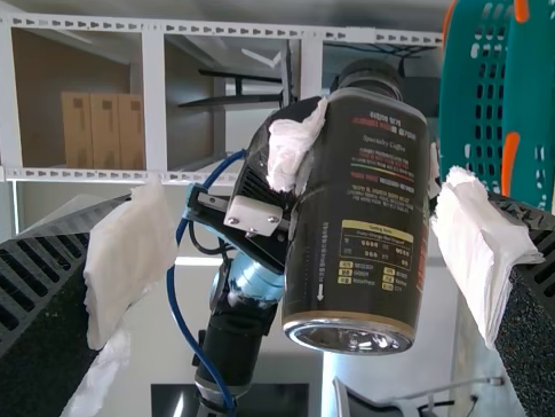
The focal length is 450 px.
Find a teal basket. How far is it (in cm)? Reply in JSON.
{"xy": [516, 61], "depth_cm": 51.0}
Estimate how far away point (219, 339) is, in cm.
43.6
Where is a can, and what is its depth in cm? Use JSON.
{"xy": [358, 234], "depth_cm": 19.6}
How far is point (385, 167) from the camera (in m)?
0.214
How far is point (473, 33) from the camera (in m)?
0.745
